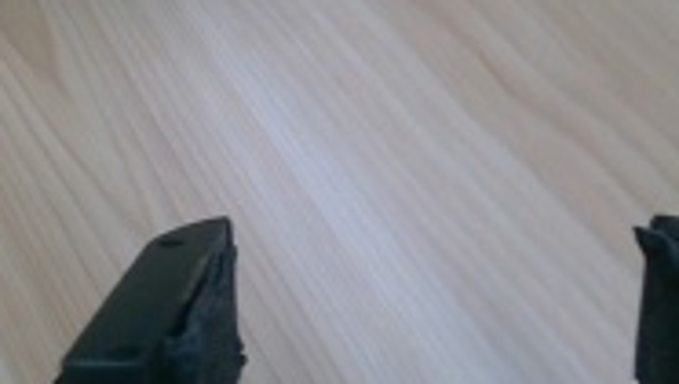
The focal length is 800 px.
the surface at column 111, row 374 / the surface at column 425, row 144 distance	6 inches
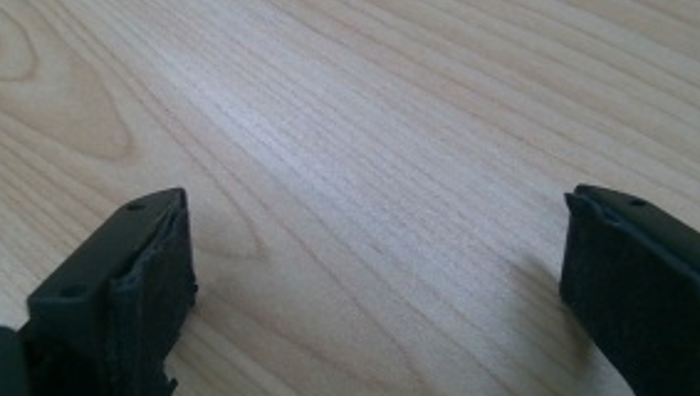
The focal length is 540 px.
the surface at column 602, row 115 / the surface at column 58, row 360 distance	5 inches
